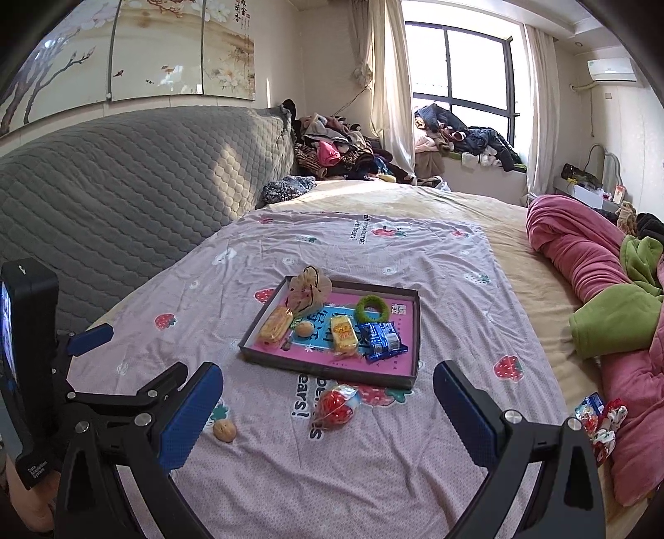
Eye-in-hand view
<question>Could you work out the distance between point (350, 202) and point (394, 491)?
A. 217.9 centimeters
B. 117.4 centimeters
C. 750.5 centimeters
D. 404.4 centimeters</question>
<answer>B. 117.4 centimeters</answer>
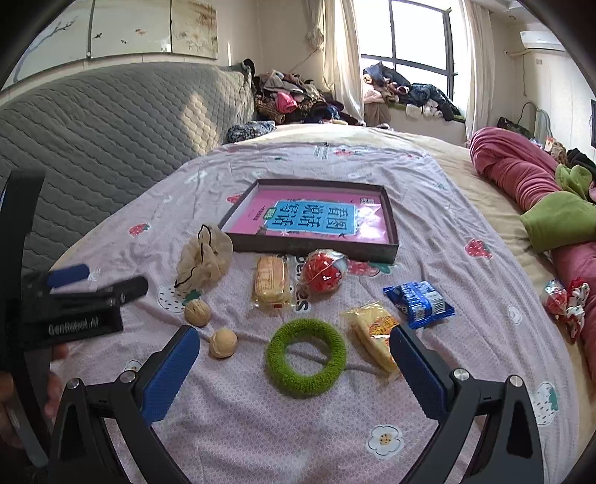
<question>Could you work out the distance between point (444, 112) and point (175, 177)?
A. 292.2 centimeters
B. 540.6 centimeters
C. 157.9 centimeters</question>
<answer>A. 292.2 centimeters</answer>
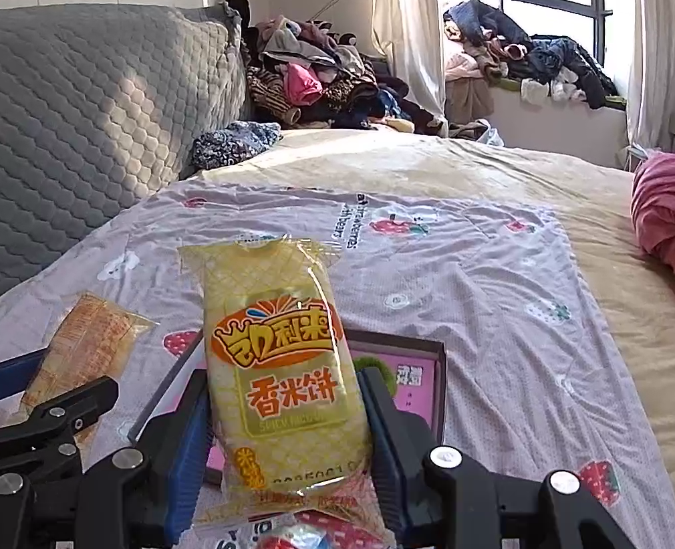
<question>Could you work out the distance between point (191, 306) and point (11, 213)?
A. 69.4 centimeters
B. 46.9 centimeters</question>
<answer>B. 46.9 centimeters</answer>
